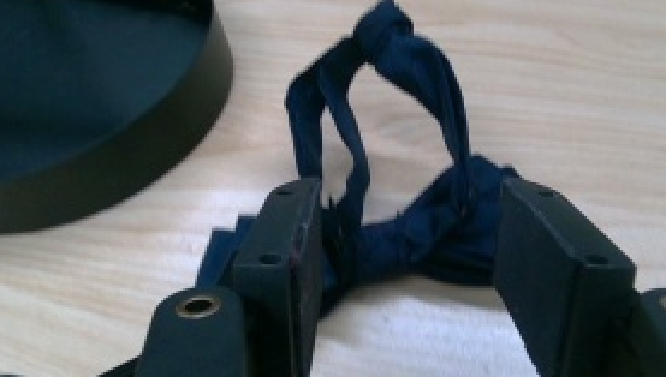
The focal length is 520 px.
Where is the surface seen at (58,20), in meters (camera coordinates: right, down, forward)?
(-0.143, -0.088, 0.285)

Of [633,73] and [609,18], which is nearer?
[633,73]

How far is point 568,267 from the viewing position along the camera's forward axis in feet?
0.24

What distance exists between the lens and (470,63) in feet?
0.75

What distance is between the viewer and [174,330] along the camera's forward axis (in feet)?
0.22

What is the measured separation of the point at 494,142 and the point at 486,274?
60 millimetres

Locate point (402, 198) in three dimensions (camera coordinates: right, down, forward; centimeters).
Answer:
(2.6, 0.4, 18.9)

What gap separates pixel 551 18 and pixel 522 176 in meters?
0.10

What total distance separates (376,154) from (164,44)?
0.418 ft

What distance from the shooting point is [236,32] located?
26.5cm

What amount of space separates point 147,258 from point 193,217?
0.02m

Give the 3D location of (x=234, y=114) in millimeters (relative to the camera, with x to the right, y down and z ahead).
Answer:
(-42, -32, 228)

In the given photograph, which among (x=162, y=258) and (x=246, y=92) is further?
(x=246, y=92)

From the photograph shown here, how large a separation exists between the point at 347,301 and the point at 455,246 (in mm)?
39

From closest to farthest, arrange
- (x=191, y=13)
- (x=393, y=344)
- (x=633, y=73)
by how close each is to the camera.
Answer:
(x=393, y=344)
(x=633, y=73)
(x=191, y=13)

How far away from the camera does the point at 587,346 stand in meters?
0.07

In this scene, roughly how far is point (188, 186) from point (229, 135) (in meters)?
0.03

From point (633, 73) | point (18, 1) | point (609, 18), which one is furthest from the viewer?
point (18, 1)

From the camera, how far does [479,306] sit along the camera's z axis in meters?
0.16

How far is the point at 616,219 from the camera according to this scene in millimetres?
173

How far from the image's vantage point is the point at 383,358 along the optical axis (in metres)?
0.15

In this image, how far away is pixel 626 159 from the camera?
0.614 feet
